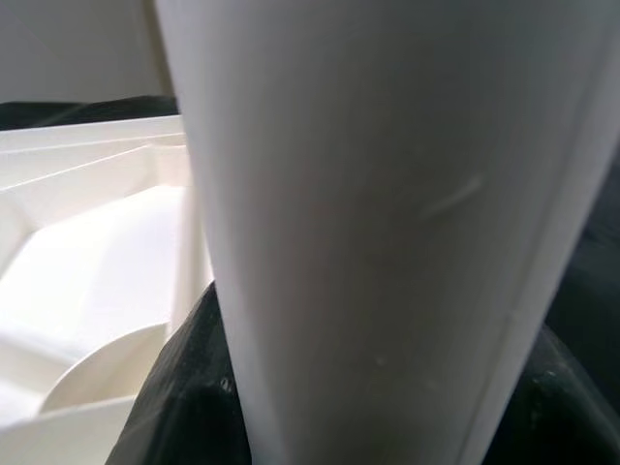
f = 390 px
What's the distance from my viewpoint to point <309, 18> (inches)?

I'd estimate 1.6in.

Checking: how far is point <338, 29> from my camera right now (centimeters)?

Somewhere near 4.1cm.

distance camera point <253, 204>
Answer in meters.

Maybe 0.053m.

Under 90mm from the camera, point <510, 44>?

Yes.

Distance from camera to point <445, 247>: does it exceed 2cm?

Yes.

